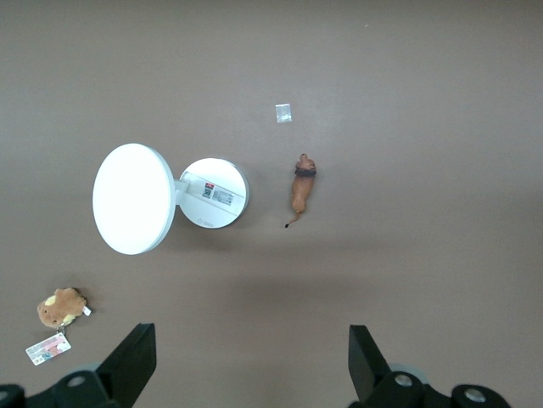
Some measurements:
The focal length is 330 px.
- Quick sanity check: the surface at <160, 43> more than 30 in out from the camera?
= no
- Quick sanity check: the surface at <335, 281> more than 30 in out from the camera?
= no
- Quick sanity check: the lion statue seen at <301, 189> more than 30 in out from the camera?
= no
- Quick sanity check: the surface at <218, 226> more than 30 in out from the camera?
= no
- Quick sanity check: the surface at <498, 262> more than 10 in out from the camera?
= yes
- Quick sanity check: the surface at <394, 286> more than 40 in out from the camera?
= no
